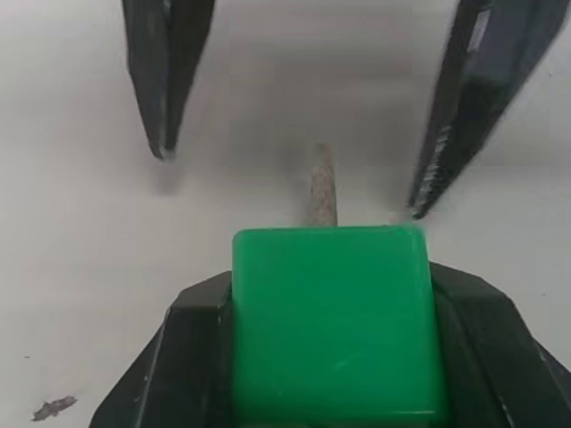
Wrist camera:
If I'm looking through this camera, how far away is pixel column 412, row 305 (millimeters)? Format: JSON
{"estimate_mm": 77}
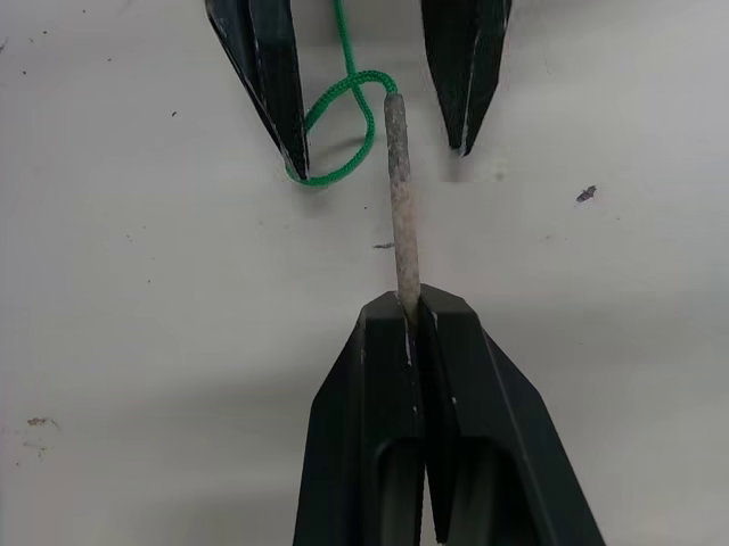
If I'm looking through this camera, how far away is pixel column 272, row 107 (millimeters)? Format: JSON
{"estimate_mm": 100}
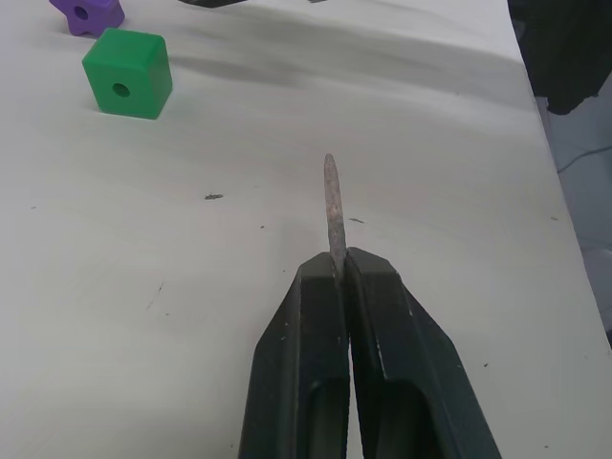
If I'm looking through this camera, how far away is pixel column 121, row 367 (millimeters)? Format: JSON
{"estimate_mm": 115}
